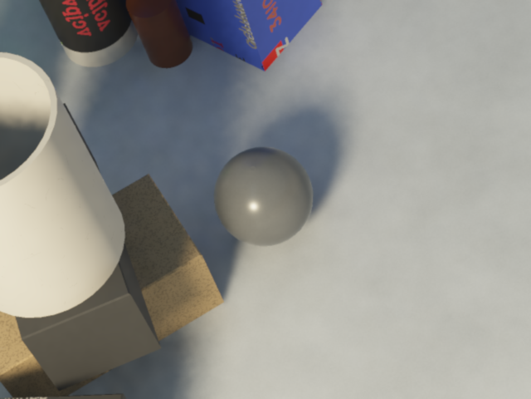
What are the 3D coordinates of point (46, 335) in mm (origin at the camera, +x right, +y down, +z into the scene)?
(-108, 67, 733)

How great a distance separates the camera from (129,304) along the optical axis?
737 millimetres

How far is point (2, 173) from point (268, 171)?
0.15 meters

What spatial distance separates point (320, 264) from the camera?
2.783 feet

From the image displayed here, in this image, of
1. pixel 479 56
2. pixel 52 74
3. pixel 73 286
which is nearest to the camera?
pixel 73 286

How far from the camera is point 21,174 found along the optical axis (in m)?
0.65

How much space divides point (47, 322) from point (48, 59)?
0.29 m

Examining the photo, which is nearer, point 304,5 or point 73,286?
point 73,286

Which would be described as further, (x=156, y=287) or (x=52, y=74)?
(x=52, y=74)

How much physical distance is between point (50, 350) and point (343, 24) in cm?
31.5

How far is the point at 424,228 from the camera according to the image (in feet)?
2.78

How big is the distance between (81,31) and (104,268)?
0.25m

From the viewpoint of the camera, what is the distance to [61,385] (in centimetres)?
77.2

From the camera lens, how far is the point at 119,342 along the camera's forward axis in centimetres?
75.9

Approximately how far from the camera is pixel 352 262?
84.5 cm

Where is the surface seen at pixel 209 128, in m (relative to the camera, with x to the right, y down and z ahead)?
(-0.035, -0.044, 0.920)

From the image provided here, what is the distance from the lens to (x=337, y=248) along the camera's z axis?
2.796 feet

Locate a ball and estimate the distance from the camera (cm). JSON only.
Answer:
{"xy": [263, 196], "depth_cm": 81.9}
